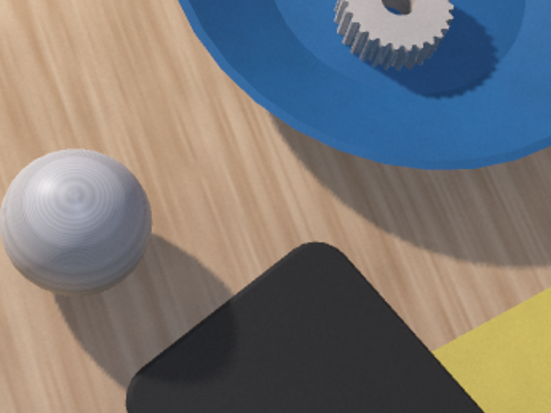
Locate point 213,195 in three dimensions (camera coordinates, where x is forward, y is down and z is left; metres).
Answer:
(0.314, -0.003, 0.019)

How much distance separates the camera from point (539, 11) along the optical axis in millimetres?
349

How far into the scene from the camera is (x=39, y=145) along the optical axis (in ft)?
1.023

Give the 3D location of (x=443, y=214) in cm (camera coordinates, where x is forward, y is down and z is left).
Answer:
(32.2, 0.2, -5.3)

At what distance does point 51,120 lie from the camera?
315 millimetres

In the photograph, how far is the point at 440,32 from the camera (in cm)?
32.6

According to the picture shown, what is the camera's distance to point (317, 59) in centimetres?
33.1

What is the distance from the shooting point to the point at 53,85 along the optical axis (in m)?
0.320

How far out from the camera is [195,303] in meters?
0.300

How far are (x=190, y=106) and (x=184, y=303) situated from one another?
0.064 m

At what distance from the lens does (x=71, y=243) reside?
264 millimetres
